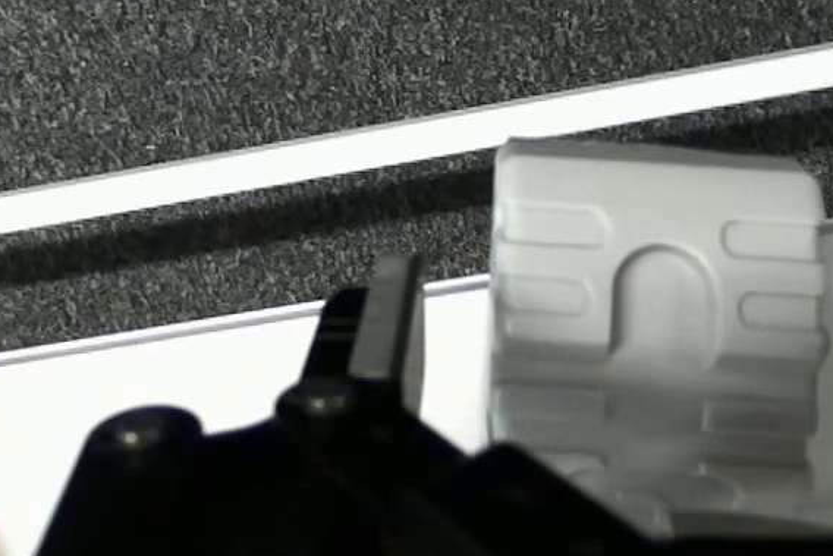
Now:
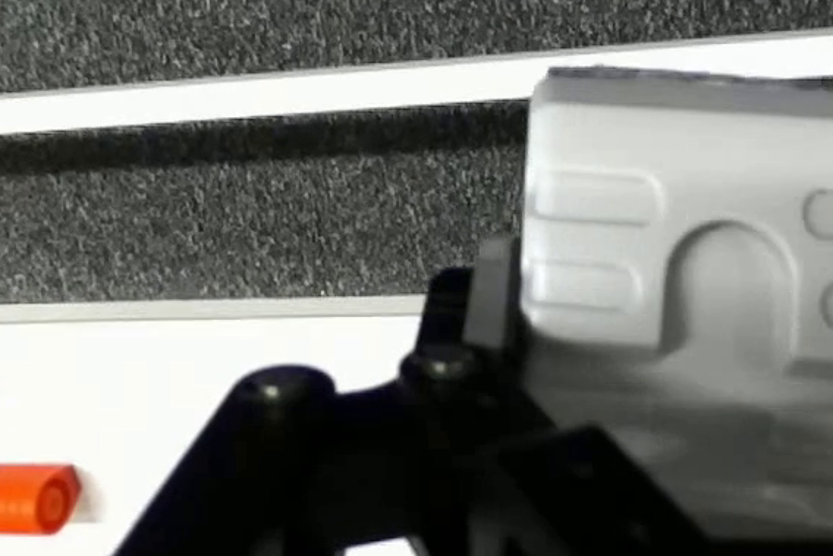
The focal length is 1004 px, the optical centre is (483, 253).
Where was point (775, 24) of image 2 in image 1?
[620, 80]
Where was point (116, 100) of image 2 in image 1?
out of view
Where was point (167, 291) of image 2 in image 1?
hidden
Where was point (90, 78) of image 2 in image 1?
out of view
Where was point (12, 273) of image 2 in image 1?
out of view
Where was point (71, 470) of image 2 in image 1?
out of view
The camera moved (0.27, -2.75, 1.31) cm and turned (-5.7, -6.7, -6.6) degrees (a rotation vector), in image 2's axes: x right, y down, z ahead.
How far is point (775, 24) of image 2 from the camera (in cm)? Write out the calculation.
Match in image 1: (620, 80)
Lens distortion: small
With the camera's turn undone = (620, 80) rotated by (5.7, 6.7, 6.6) degrees = (772, -6)
Parallax in y = -6 − 24 = -30 px
Pixels from centre = -6 − 253 = -259 px
Depth = (focal length × move down − pixels from centre × move ahead) / parallax = (1004 × (-2.75) − (-259) × 1.31) / (-30) = (-2761 − (-339.29)) / (-30) = -2421.71 / (-30) = 80.7 cm
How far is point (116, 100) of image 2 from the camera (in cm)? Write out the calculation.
Match in image 1: out of view, so can't triangulate
Estimated depth ≈ 73.4 cm
